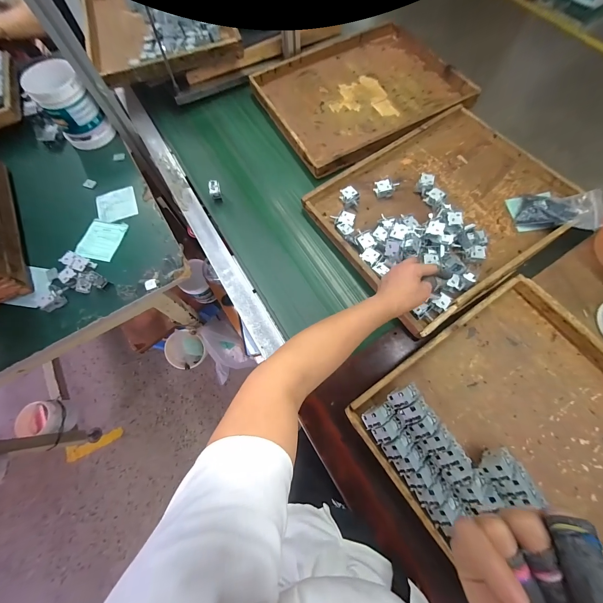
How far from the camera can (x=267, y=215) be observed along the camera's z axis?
0.65 m

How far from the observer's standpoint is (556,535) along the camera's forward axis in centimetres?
16.0

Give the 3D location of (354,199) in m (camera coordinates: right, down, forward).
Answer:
(0.120, -0.233, 0.606)

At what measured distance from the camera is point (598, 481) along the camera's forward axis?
39.8 centimetres

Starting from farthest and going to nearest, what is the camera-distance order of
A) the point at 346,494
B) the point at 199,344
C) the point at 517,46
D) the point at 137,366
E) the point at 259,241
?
the point at 517,46 > the point at 137,366 > the point at 199,344 > the point at 259,241 > the point at 346,494

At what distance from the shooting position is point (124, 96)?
0.77 meters

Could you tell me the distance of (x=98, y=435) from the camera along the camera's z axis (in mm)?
1102

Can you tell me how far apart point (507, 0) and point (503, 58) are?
0.27 m

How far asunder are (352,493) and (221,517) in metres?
0.36

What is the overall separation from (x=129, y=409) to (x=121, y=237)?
2.860 ft

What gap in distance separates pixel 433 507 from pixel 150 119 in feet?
3.48

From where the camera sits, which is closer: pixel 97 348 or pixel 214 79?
pixel 214 79

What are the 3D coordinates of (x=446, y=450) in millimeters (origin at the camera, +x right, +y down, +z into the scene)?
(214, 220, 391)

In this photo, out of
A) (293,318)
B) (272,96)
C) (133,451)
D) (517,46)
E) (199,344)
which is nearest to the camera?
(293,318)

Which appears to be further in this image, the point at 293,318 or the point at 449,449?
the point at 293,318

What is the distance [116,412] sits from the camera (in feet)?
3.81

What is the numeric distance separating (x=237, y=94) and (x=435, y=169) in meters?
0.59

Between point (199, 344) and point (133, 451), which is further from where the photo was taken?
point (133, 451)

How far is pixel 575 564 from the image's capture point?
148 mm

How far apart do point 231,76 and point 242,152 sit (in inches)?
9.11

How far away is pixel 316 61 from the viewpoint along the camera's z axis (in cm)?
75.7

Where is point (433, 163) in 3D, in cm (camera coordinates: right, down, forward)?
(31.6, -33.0, 63.5)

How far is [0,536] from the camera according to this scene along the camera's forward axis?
1.00 metres
